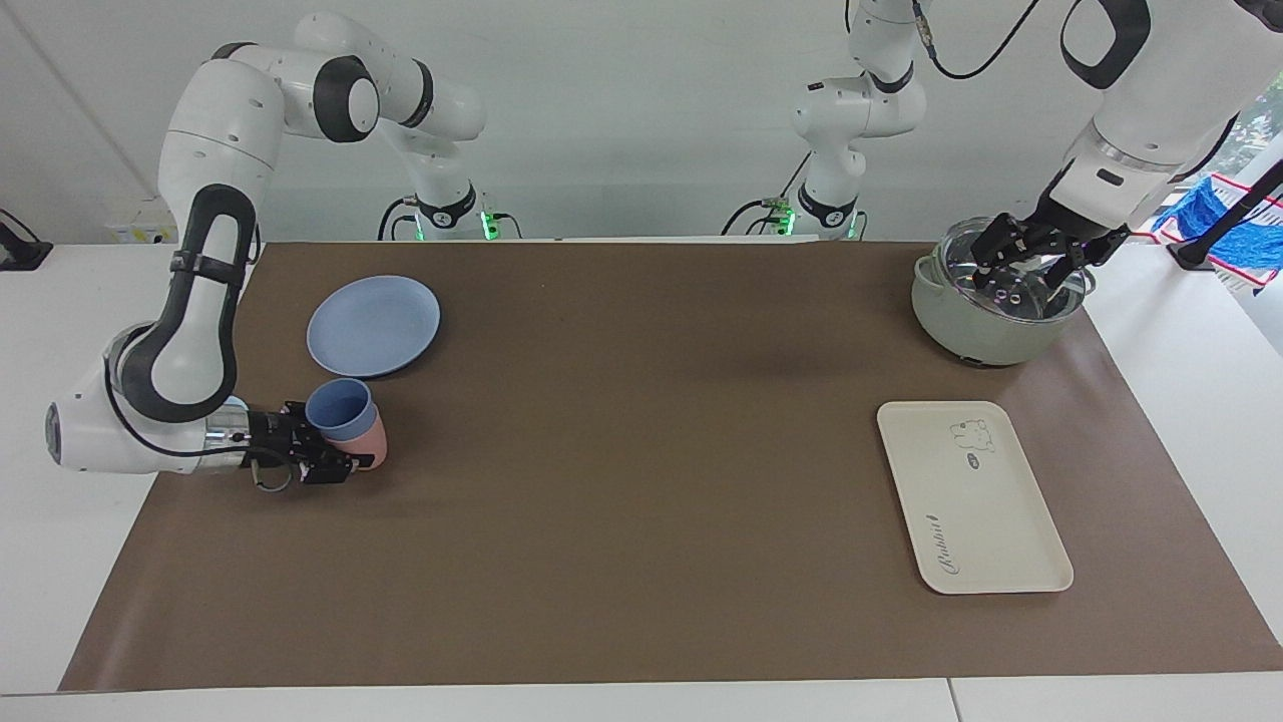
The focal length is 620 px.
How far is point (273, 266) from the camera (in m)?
1.19
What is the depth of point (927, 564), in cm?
87.0
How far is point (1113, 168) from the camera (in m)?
0.55
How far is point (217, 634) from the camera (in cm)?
80.8
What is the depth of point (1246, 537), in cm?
91.9
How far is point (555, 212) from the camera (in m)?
1.96
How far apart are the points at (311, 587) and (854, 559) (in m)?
0.76
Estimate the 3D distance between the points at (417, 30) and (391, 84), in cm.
67.9
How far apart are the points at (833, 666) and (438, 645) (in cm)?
51.5
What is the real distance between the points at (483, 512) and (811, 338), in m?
0.64
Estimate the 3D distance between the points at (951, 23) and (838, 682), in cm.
155.1
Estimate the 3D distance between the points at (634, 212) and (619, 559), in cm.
134.7
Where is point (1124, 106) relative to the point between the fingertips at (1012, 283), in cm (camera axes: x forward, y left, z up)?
-20.6, 2.7, 12.7
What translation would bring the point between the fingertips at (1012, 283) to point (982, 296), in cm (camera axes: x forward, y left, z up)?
25.9, -10.7, 1.2
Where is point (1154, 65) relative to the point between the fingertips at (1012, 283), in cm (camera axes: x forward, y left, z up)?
-23.9, 2.9, 14.7
